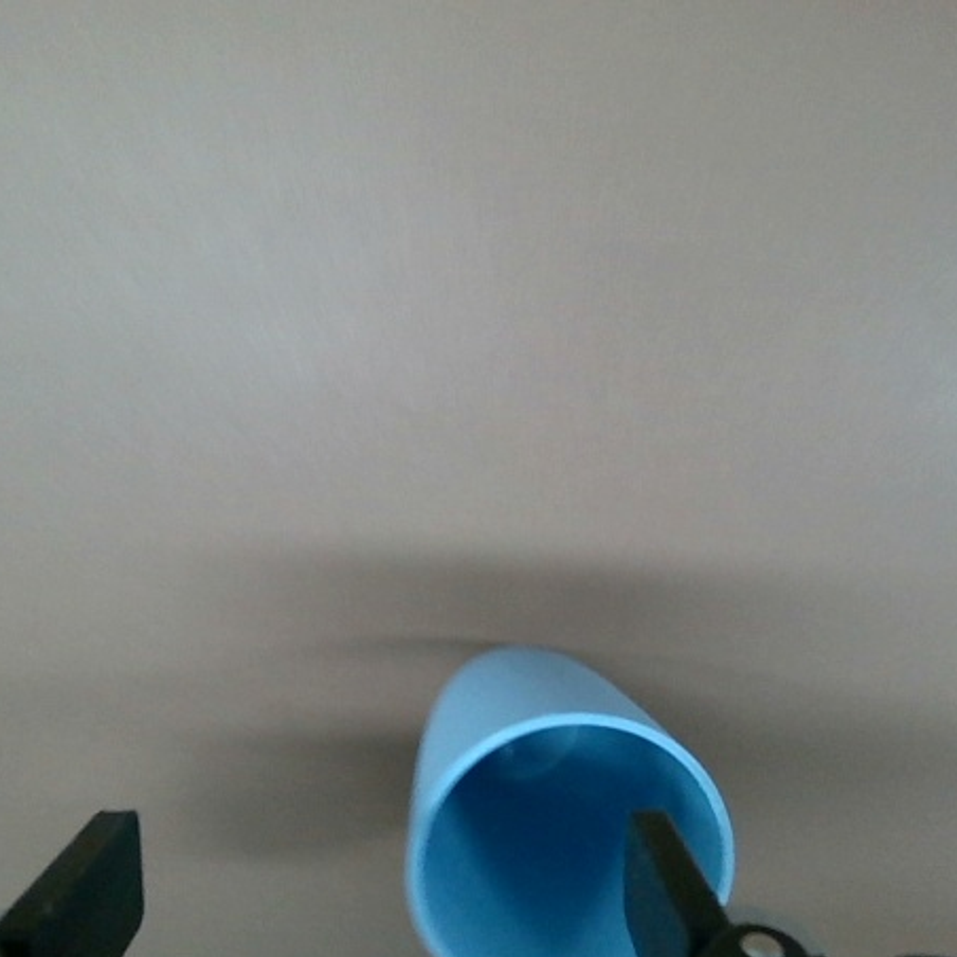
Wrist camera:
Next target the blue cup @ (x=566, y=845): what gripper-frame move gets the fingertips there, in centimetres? Right 5.1 centimeters, down 5.0 centimeters, forward 9.1 centimeters.
